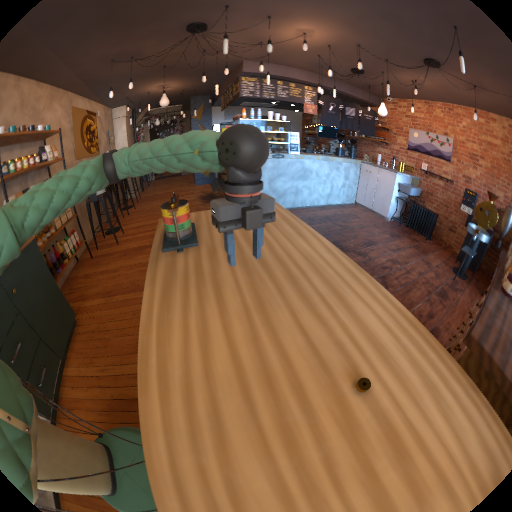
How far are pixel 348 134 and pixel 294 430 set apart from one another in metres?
5.811

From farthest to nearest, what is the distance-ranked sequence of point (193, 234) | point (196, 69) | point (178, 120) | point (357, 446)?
point (178, 120) > point (196, 69) > point (193, 234) > point (357, 446)

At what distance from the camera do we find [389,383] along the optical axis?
0.280m

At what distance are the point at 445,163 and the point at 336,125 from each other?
2.157 m

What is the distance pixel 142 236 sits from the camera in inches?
105.50

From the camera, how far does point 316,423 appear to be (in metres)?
0.241

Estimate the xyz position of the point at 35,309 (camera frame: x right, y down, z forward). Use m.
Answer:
(-1.493, 0.362, 0.729)

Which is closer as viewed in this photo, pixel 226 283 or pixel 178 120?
pixel 226 283

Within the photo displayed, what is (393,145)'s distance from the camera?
312.2 cm

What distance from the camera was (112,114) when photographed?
3.239m

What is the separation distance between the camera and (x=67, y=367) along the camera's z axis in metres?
0.891

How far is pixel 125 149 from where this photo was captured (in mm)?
413

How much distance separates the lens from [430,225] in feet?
8.495

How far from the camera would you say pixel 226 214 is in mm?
320

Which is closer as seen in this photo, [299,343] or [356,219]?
[299,343]

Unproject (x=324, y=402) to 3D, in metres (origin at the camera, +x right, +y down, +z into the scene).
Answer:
(0.120, 0.257, 0.273)

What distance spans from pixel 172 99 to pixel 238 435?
6.199m

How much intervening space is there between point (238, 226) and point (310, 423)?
0.363 metres

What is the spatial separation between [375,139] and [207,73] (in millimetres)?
3601

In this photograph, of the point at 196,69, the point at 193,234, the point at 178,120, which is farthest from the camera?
the point at 178,120

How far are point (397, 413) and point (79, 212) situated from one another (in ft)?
12.424

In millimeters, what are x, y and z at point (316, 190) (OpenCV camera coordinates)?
(1134, -1228, 3522)

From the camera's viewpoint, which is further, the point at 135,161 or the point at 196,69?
the point at 196,69
